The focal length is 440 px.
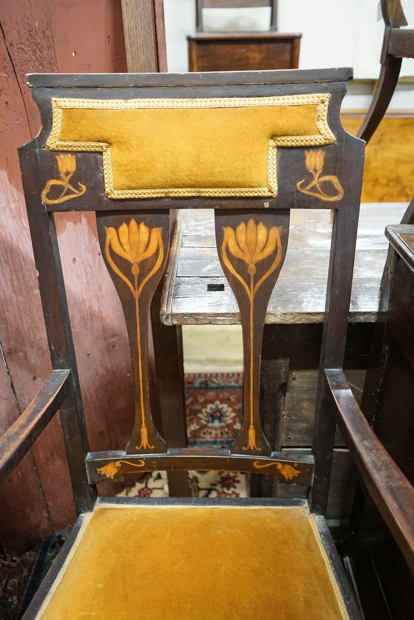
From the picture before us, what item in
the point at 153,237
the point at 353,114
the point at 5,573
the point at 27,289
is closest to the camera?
the point at 153,237

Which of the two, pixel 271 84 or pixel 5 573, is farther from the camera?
pixel 5 573

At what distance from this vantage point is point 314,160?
27.5 inches

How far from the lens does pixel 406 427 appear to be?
85cm

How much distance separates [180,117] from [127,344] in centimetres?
86

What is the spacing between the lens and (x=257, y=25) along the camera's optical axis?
2.48 metres

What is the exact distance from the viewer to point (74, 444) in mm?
886

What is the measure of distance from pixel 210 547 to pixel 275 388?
1.39ft

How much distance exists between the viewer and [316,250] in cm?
118

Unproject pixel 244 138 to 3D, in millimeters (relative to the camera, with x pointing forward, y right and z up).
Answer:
(688, 58, 267)

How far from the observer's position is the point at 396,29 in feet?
3.98

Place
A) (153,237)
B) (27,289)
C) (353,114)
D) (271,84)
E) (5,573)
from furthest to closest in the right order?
(353,114), (5,573), (27,289), (153,237), (271,84)

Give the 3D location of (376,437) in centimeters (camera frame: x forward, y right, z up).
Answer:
(66, 25, -19)

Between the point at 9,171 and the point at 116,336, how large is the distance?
0.56 meters

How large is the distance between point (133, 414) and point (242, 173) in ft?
3.55

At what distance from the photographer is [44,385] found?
83 cm

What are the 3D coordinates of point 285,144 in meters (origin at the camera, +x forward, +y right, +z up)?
(0.69, 0.12, 0.26)

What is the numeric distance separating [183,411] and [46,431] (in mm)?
431

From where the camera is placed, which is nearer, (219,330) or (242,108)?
(242,108)

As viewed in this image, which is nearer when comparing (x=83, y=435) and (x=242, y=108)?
(x=242, y=108)

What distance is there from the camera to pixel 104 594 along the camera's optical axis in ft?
2.40

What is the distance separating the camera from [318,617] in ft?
2.28

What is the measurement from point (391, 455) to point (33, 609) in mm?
728
